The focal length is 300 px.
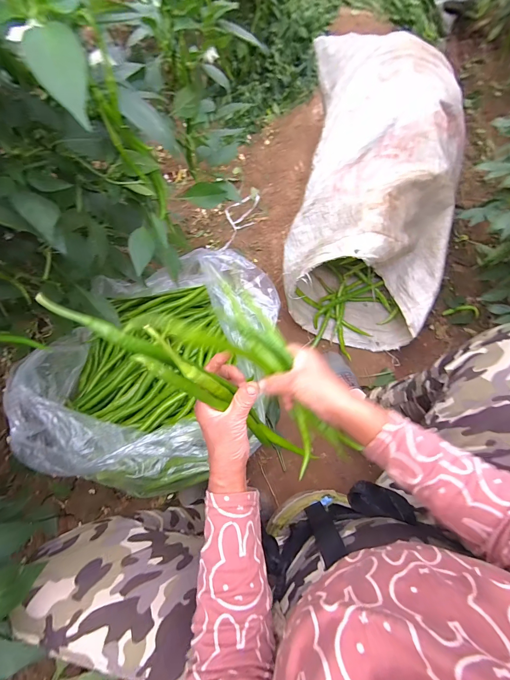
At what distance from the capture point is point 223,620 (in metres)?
0.29

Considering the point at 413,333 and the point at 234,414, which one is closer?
the point at 234,414

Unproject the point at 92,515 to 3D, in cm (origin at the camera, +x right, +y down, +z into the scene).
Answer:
(-41.6, 44.9, 77.2)

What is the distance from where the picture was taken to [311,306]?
0.85 m

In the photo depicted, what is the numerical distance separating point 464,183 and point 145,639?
5.268 feet

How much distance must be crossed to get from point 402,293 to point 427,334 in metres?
0.17

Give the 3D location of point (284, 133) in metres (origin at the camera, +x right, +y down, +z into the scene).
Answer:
(0.120, -0.855, 1.250)

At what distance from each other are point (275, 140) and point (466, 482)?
1.36 m

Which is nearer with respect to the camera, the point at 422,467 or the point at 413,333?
the point at 422,467

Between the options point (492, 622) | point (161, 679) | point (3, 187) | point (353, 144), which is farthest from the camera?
point (353, 144)

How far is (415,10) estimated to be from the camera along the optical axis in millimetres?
1548

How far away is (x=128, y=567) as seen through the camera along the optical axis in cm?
36.5

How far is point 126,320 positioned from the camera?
640 mm

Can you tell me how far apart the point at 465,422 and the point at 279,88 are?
61.79 inches

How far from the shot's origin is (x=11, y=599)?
26.7 centimetres

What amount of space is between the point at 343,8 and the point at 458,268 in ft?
5.24

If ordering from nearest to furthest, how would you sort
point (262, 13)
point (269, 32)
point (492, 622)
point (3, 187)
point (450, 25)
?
point (492, 622) → point (3, 187) → point (262, 13) → point (269, 32) → point (450, 25)

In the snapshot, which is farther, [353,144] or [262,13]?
[262,13]

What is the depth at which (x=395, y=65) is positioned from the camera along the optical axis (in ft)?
2.44

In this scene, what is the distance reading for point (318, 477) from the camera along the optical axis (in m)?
0.71

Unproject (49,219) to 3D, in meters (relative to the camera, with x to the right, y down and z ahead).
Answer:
(-0.189, -0.111, 0.277)

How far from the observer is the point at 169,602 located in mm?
356

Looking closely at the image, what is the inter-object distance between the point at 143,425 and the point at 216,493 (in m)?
0.30
